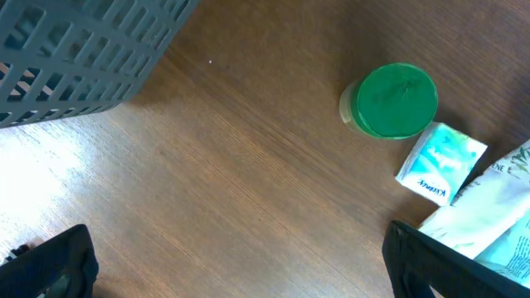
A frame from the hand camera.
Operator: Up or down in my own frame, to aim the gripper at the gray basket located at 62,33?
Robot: Shift up.
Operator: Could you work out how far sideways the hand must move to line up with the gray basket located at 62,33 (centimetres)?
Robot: That's 11.5 centimetres left.
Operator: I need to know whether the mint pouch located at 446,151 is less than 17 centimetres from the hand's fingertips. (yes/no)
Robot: no
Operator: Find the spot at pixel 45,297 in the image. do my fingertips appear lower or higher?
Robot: The fingertips are higher in the image.
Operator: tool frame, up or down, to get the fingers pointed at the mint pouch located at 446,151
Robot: You'd move down.
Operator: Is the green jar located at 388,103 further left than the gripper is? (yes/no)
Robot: no
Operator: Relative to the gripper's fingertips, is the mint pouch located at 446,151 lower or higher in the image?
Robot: In the image, the mint pouch located at 446,151 appears higher than the gripper's fingertips.
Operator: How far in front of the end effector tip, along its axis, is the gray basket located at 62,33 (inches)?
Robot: Roughly 5.0 inches ahead of the tips.
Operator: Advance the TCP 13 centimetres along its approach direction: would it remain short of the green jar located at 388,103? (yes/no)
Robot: yes
